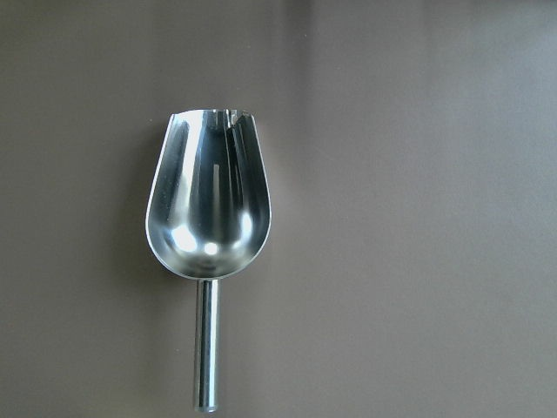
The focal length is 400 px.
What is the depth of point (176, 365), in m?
0.349
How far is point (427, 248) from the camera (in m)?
0.347
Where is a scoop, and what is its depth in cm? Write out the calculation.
Pixel: (207, 219)
Endpoints: (150, 245), (246, 267)
Span in pixels = √((246 - 150)² + (267 - 245)²) = 98 px
Real span ≈ 7.5 cm
Distance from the camera = focal length × real span / span in pixels = 400 × 7.5 / 98 = 30.6 cm
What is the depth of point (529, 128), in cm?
34.8
